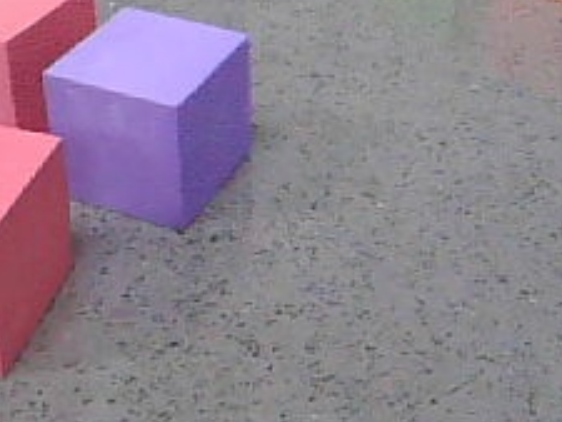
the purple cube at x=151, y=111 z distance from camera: 46 centimetres
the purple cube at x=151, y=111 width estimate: 9 centimetres
